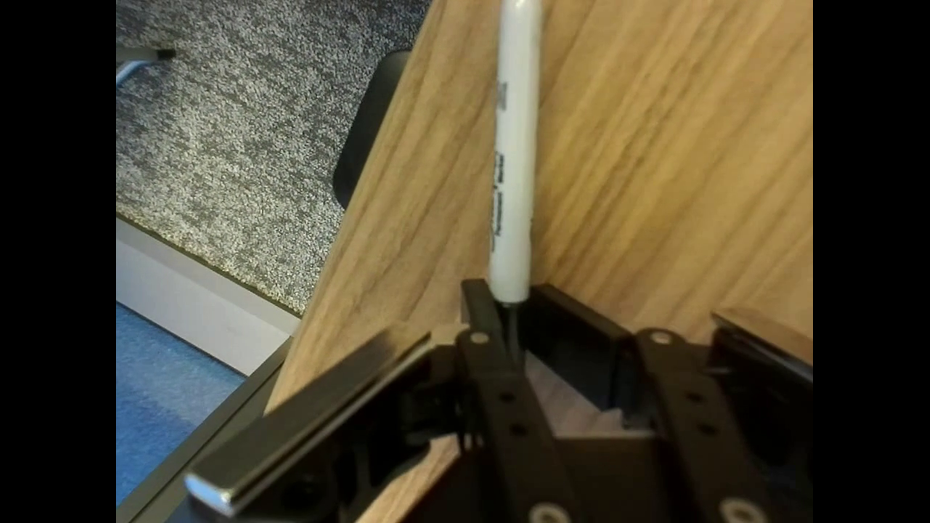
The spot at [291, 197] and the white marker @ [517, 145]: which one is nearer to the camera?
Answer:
The white marker @ [517, 145]
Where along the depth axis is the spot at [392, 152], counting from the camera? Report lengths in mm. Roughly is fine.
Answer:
166 mm
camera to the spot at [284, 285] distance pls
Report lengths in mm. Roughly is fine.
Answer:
995 mm
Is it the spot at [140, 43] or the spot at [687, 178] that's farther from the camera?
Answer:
The spot at [140, 43]
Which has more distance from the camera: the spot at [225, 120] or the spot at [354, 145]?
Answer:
The spot at [225, 120]
